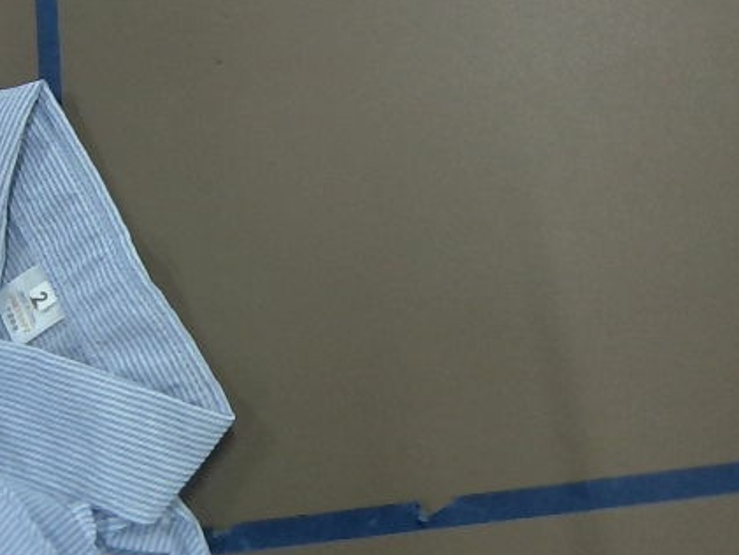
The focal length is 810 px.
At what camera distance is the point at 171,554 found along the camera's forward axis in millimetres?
289

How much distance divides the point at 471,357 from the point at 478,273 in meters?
0.031

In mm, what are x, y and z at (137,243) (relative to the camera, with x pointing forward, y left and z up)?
(320, 93, 14)

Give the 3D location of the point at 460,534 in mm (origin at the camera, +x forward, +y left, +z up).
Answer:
(287, -31, -88)

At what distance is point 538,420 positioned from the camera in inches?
11.48

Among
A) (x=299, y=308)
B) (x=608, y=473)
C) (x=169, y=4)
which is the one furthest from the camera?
(x=169, y=4)

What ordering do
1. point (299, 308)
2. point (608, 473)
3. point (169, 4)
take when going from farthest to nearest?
1. point (169, 4)
2. point (299, 308)
3. point (608, 473)

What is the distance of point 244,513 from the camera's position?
29.4 cm

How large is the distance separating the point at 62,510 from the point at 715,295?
244mm

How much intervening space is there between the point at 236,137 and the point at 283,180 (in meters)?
0.027

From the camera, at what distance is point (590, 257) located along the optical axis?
0.300 meters

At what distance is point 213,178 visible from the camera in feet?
1.051

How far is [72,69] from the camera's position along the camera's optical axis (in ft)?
1.103

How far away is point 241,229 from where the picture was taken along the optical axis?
315 millimetres

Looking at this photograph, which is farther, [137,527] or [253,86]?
[253,86]

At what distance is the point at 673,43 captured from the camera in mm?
312

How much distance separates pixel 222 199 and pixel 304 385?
8.1 centimetres

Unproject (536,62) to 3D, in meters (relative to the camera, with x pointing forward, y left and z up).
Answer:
(0.316, -0.065, 0.084)

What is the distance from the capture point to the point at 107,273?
1.021ft

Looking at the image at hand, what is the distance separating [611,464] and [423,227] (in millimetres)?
105

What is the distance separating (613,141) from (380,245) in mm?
96

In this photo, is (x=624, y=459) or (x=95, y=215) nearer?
(x=624, y=459)

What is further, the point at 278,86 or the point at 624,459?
the point at 278,86
